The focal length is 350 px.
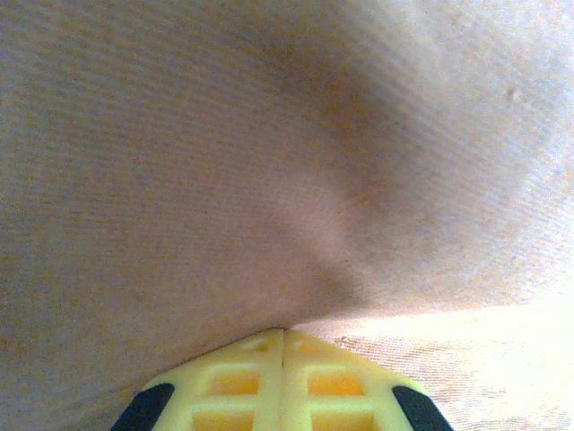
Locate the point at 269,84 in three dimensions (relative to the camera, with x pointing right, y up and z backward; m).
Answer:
(-0.002, 0.025, -0.066)

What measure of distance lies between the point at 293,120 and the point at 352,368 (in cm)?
5.1

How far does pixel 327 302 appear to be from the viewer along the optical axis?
0.087 metres

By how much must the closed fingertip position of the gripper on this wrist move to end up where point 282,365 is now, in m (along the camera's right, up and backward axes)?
(0.000, 0.005, 0.023)

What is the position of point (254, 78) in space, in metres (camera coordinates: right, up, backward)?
(-0.005, 0.026, -0.065)

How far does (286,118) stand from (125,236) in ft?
0.128

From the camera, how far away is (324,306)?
88 mm

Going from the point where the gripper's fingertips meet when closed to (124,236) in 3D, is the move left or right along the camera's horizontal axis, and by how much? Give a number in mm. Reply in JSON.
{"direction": "left", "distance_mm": 31}

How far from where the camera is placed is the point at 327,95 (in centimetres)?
6.9

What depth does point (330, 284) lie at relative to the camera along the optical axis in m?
0.085

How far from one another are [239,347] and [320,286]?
2.3 cm

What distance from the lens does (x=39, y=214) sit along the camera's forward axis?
6.3cm

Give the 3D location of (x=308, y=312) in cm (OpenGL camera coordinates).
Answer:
(0.7, -2.3, -8.7)

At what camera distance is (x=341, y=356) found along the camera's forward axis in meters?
0.074

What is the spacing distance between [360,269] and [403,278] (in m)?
0.012

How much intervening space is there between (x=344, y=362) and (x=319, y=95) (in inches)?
2.11

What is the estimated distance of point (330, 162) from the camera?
74 mm

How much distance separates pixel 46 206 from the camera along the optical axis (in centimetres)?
6.3

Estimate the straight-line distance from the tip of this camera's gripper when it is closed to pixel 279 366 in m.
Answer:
0.024

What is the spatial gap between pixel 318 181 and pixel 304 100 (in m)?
0.017

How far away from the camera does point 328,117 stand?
0.231ft
